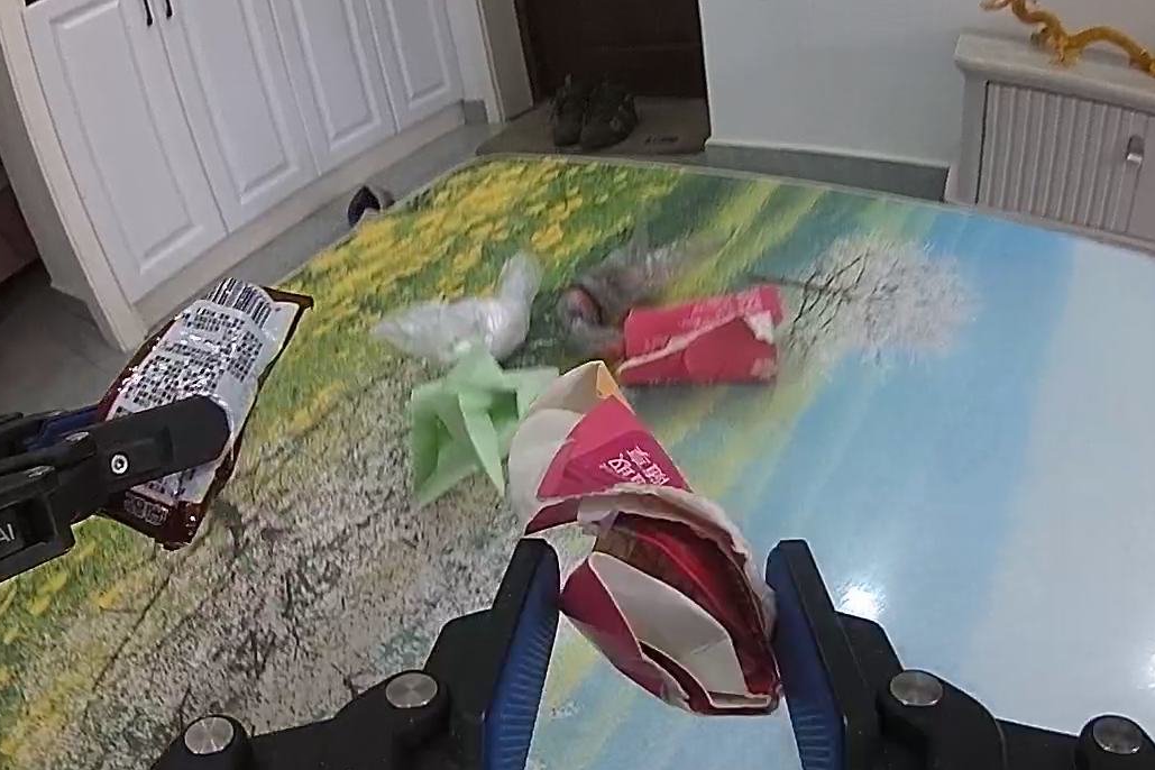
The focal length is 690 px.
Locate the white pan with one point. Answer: can't see any white pan
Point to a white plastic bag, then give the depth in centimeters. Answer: (473, 322), 31.4 cm
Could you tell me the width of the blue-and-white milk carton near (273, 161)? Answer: blue-and-white milk carton not visible
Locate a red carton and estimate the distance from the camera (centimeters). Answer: (700, 338), 28.2 cm
